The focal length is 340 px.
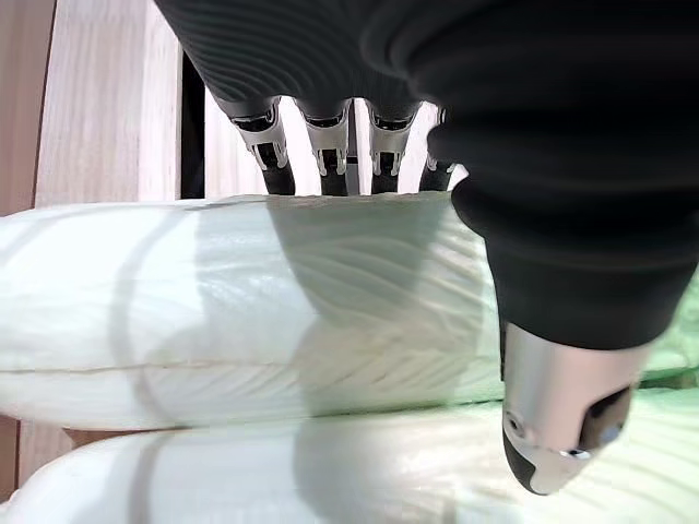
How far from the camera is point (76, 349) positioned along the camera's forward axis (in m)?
0.091

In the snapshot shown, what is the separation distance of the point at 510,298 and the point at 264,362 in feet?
0.229

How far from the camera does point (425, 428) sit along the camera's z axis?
0.111m

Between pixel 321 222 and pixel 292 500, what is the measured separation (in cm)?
8.4

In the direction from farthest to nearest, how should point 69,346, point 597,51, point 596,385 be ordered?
point 69,346
point 596,385
point 597,51

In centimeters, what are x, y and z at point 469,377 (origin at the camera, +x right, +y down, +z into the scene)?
(3.5, 2.9, 10.5)

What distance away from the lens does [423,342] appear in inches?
4.04

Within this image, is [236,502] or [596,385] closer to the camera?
[596,385]

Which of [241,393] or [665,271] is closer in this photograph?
[665,271]

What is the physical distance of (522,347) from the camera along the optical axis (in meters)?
0.065

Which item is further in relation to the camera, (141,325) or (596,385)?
(141,325)

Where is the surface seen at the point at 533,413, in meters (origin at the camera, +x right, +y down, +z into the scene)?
(0.036, 0.027, 0.069)

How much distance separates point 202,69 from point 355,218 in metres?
0.058

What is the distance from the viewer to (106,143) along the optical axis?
0.471 feet

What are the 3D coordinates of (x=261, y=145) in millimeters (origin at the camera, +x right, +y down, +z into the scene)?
(-32, -46, 116)

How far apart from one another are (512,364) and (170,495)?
9.9cm

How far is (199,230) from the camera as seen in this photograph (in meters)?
0.105

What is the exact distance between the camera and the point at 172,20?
0.062 metres

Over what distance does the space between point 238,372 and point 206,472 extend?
1.21 inches

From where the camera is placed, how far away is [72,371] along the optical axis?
9.1 centimetres

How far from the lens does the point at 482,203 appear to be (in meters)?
0.058

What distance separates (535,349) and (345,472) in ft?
0.230

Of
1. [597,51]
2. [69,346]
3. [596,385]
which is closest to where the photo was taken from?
[597,51]
